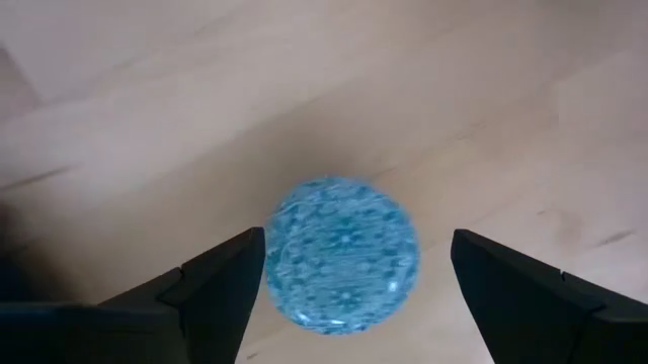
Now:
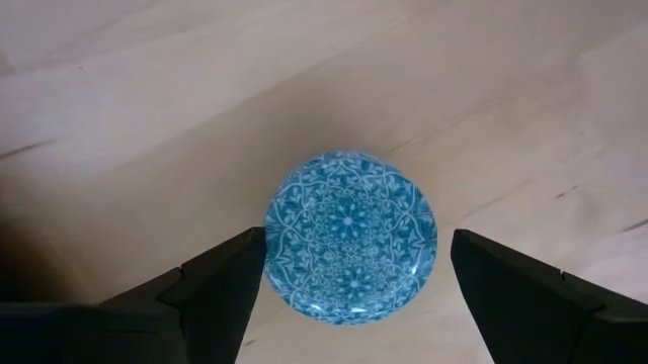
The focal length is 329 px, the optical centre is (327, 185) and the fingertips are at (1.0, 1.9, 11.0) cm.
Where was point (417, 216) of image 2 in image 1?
[404, 237]
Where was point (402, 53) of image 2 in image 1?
[391, 87]
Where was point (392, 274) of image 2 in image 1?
[379, 288]
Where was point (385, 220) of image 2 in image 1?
[376, 240]
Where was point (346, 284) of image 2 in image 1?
[339, 296]
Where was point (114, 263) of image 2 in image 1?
[124, 280]
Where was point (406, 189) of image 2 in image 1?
[397, 212]
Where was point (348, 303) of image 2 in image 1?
[339, 314]
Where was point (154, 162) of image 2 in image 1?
[163, 186]
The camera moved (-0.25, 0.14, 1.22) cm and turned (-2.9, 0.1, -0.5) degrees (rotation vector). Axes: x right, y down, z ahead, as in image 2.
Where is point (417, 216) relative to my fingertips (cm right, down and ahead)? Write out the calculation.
Match in image 1: (404, 237)
Lens distortion: small
Corrected for the turn = (404, 237) rotated by (2.9, -0.1, 0.5) degrees = (402, 221)
Shift in x = 402 - 417 = -15 px
Pixels from centre = 402 - 327 = 75 px
Depth = (focal length * move right - pixels from centre * move ahead) / shift = (329 * (-0.25) - 75 * 1.22) / (-15) = (-82.25 - 91.5) / (-15) = -173.75 / (-15) = 11.6 cm
Right of the camera = (x - centre x) * depth / focal length = (417 - 327) * 11.6 / 329 = 3.2 cm
Down from the camera = (y - centre y) * depth / focal length = (216 - 185) * 11.6 / 329 = 1.1 cm
Offset = (right, down, depth) - fingertips = (3.2, 1.1, 11.6) - (1.0, 1.9, 11.0) = (2.2, -0.8, 0.6) cm
Would closing now pinch that exact spot? maybe
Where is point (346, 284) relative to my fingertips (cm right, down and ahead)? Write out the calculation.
Match in image 1: (339, 296)
Lens distortion: small
Corrected for the turn = (339, 296) rotated by (2.9, -0.1, 0.5) degrees = (337, 278)
Shift in x = 337 - 346 = -9 px, too small to triangulate
Depth ~ 11.5 cm
Right of the camera = (x - centre x) * depth / focal length = (346 - 327) * 11.5 / 329 = 0.7 cm
Down from the camera = (y - centre y) * depth / focal length = (284 - 185) * 11.5 / 329 = 3.5 cm
Offset = (right, down, depth) - fingertips = (0.7, 3.5, 11.5) - (1.0, 1.9, 11.0) = (-0.3, 1.6, 0.5) cm
Would closing now pinch that exact spot? maybe
